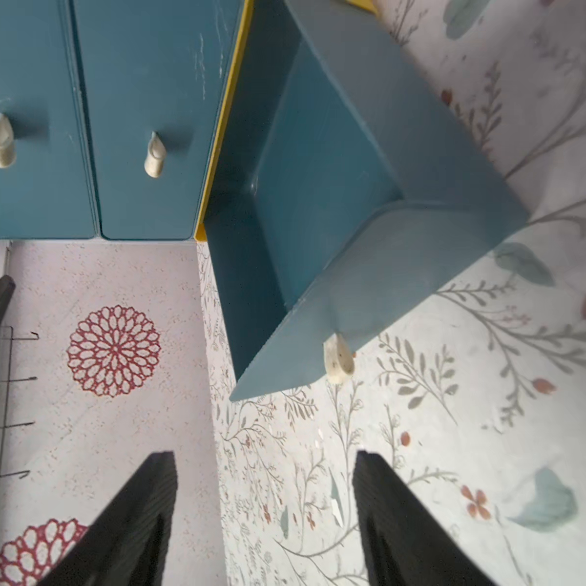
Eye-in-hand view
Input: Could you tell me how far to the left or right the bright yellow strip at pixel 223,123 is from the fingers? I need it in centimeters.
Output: 2.7 to the left
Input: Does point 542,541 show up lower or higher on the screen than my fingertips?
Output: lower
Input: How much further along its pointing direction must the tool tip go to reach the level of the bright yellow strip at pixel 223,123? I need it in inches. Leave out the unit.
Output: 6.4
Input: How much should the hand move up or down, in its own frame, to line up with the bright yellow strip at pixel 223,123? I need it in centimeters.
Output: 8.2 up
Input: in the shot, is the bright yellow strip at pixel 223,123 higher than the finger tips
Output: yes
